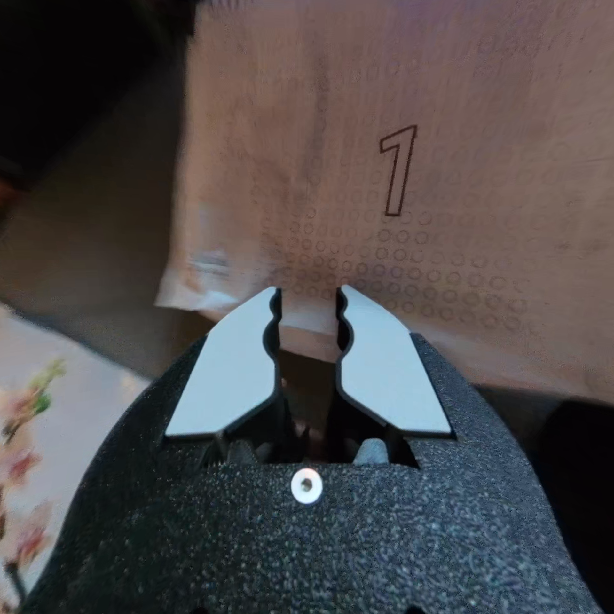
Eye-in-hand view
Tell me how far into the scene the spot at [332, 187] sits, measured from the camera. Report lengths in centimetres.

Approx. 13.6 cm.

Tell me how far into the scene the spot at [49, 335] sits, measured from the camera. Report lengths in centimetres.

Approx. 19.0 cm.

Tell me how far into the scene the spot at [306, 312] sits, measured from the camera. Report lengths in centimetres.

Approx. 14.0 cm.

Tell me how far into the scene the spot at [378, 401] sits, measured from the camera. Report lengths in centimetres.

Approx. 7.0 cm.

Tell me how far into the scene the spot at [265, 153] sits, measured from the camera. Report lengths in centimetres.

Approx. 14.7 cm.

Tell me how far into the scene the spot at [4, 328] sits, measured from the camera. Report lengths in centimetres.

Approx. 19.9 cm.

